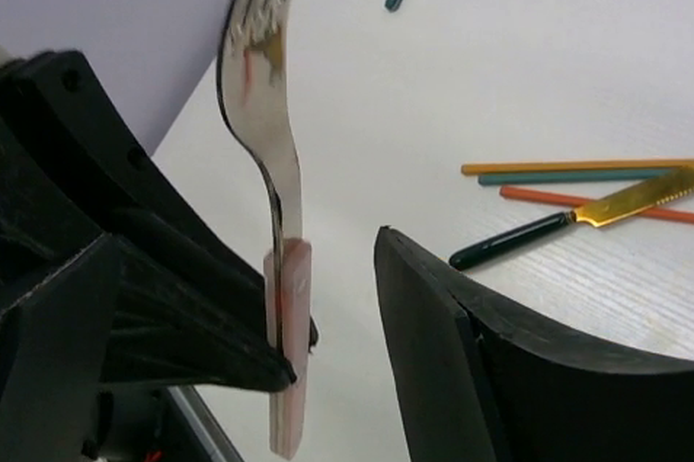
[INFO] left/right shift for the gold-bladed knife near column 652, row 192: Right: 8.9 in.
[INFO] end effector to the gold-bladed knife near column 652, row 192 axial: 4.6 in.
